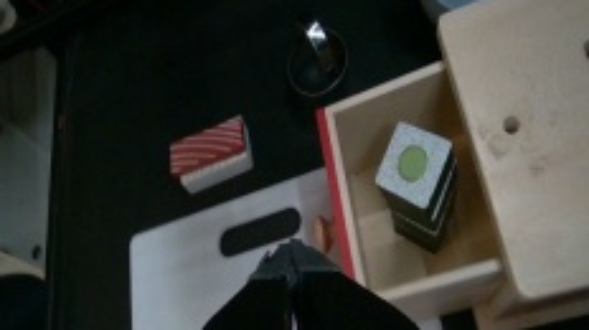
spatial distance the toy sushi roll at x=415, y=168 to the red-topped toy food at x=211, y=148 (m) = 0.199
the red-topped toy food at x=211, y=148/the toy sushi roll at x=415, y=168 closer to camera = toy sushi roll
the red-topped toy food at x=211, y=148 measured length (m) = 0.081
